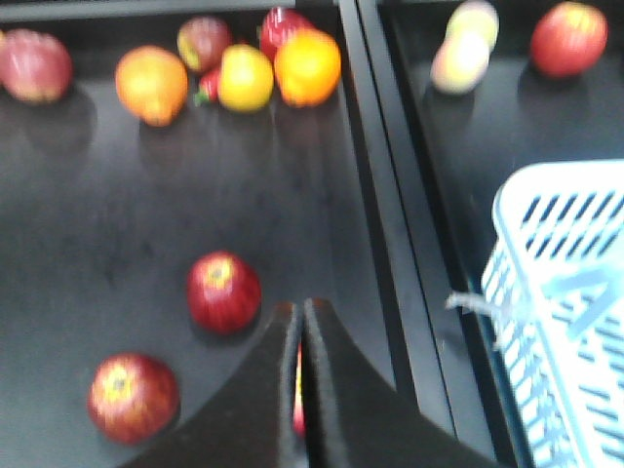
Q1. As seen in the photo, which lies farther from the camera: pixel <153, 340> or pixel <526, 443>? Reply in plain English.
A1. Of pixel <153, 340> and pixel <526, 443>, the camera is farther from pixel <153, 340>.

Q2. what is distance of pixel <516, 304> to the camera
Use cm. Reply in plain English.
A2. The z-distance from the camera to pixel <516, 304> is 34.8 cm.

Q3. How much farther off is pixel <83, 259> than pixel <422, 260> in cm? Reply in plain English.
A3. The range offset of pixel <83, 259> beyond pixel <422, 260> is 8.5 cm.

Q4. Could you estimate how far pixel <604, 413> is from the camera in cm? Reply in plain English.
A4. Relative to the camera, pixel <604, 413> sits at a depth of 44.1 cm.

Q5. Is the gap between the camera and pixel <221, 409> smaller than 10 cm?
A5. Yes

